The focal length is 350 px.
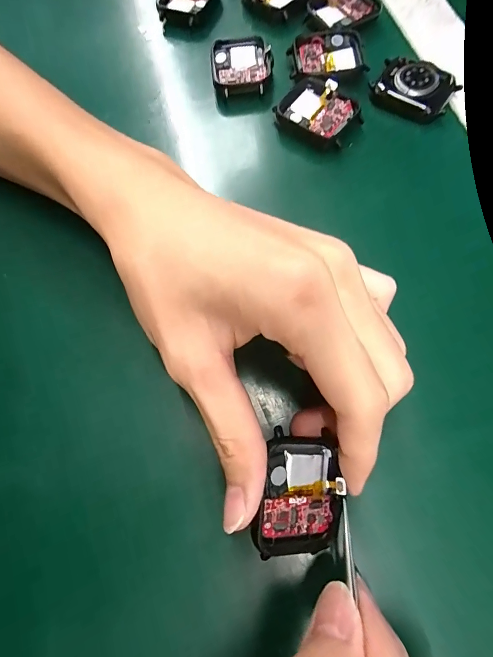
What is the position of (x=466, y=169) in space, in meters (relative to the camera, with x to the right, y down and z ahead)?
(0.143, -0.104, 0.230)

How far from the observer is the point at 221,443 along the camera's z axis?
129 mm

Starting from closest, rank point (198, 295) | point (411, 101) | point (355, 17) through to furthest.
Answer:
point (198, 295), point (411, 101), point (355, 17)

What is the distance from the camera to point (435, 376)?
26.2 cm

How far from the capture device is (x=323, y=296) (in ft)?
0.349

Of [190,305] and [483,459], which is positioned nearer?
[190,305]

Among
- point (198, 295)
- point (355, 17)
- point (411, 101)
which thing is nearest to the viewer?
point (198, 295)

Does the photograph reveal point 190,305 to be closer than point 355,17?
Yes

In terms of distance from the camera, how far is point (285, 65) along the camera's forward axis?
0.743 ft

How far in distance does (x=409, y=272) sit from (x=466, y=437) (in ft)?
0.405

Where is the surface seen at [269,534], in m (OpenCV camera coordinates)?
(0.009, 0.079, 0.135)

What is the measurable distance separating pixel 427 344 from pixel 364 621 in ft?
0.640

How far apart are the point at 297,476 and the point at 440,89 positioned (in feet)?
0.762

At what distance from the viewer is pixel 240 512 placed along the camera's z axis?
0.409 feet

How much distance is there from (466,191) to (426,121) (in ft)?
0.188

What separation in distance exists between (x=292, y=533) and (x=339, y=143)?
0.201m

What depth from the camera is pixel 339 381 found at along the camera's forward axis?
0.369 ft

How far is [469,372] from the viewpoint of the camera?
0.836 feet

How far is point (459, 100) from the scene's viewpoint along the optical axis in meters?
0.216

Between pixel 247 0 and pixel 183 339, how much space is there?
0.262 m

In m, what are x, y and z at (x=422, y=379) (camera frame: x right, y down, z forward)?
(0.132, 0.039, 0.265)

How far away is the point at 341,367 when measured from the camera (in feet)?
0.365
